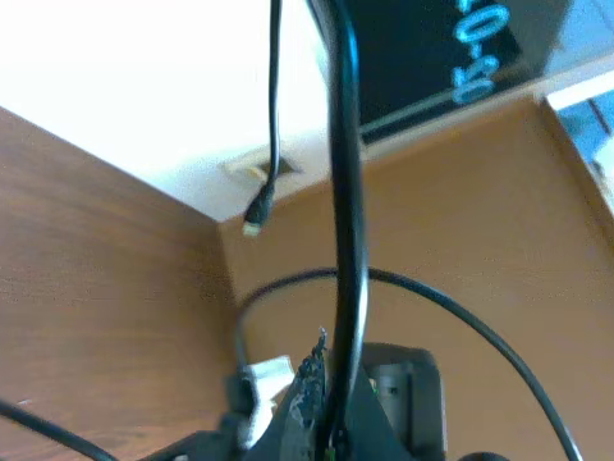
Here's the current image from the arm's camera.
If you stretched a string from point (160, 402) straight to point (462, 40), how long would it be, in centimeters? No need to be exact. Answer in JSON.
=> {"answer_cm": 76}
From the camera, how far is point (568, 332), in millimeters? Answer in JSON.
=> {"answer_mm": 726}
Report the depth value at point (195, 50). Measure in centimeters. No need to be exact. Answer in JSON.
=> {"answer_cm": 54}
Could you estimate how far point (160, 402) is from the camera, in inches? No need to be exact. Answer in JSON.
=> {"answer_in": 24}
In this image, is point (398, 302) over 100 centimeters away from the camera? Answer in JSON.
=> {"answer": false}
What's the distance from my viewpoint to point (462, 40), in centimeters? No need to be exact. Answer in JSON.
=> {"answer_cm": 70}
